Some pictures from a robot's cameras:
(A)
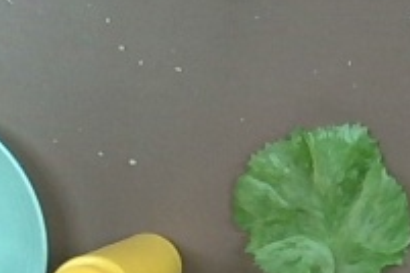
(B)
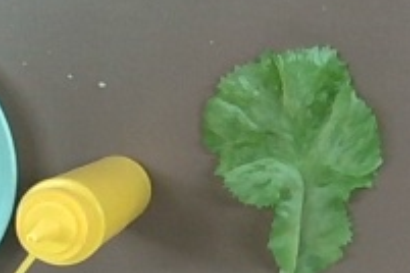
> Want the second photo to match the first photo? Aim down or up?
up
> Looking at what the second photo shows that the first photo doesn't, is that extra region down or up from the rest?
down
